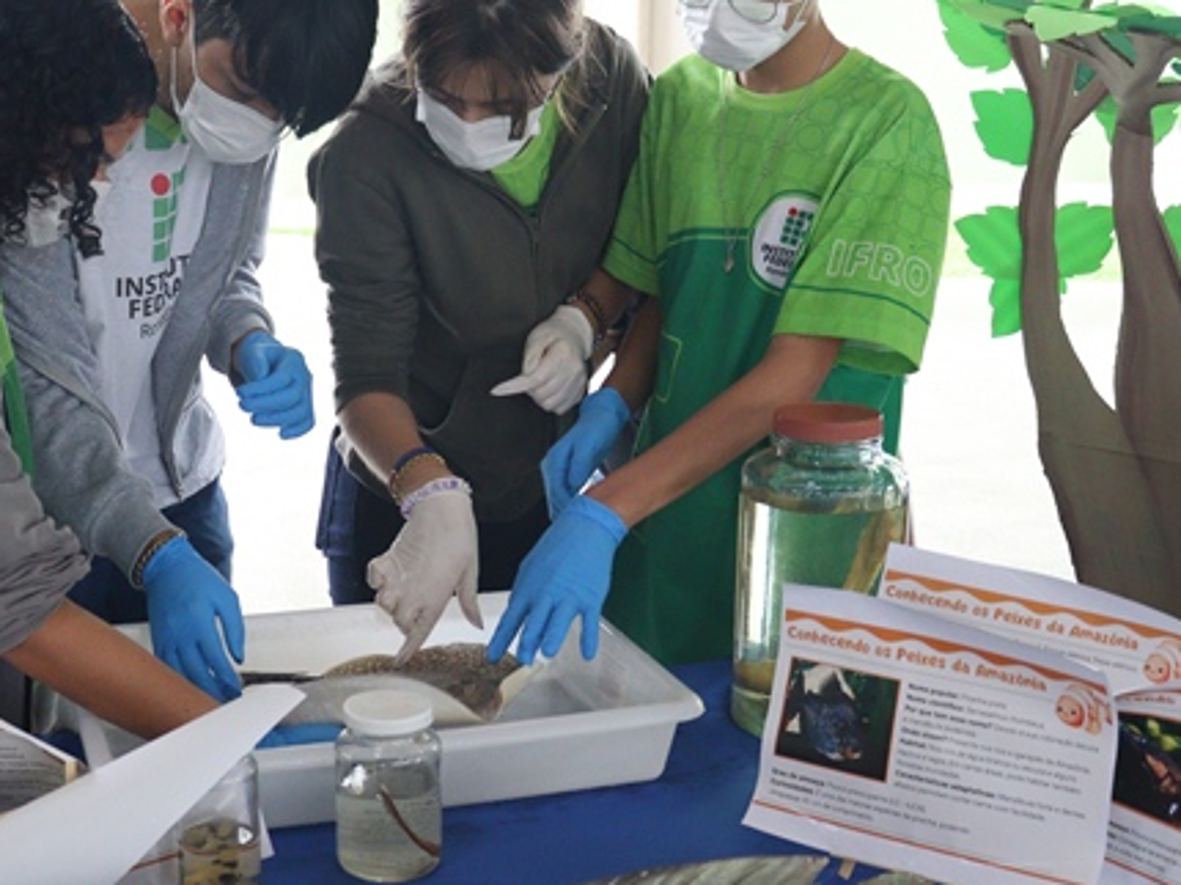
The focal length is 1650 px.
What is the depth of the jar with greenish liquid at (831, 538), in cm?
149.9
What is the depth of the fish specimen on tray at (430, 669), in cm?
148.9
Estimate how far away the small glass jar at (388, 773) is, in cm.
122.2
